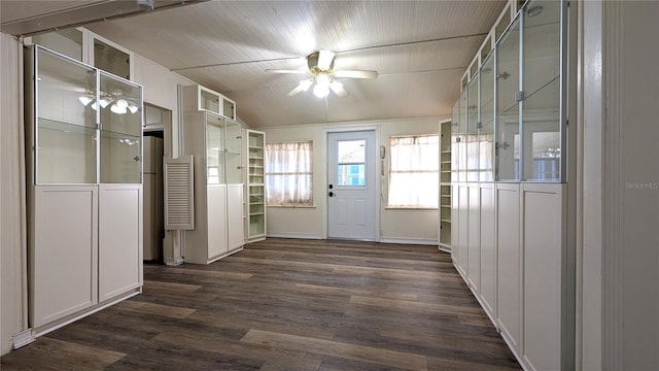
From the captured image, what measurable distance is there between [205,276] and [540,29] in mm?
3565

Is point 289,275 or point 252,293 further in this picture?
point 289,275

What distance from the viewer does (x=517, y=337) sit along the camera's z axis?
150 centimetres

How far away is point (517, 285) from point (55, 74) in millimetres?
3615

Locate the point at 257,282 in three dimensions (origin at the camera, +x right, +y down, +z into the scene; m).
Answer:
(-0.77, 1.05, 2.79)

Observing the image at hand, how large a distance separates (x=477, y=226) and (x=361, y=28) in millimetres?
2151

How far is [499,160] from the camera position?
1845 millimetres

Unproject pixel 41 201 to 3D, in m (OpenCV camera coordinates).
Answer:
(-2.00, 0.11, 1.79)

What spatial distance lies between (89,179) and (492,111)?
3.39 metres

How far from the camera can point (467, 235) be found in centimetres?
259

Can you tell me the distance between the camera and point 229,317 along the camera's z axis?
206cm

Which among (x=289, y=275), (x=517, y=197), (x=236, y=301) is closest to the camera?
(x=517, y=197)

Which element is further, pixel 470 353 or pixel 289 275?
pixel 289 275

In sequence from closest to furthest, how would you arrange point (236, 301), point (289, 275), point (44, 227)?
point (44, 227) → point (236, 301) → point (289, 275)

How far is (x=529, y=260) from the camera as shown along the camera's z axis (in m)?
1.35

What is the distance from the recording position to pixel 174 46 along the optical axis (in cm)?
280

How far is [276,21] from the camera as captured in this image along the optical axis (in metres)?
2.42

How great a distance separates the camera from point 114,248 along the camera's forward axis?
2.28 meters

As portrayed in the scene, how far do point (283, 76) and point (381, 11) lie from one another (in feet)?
5.60

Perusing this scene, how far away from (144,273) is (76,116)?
185 cm

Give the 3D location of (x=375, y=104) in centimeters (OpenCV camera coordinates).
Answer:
(76, -134, 429)

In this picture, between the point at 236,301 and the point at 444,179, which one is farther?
the point at 444,179

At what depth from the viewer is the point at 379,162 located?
15.4 feet
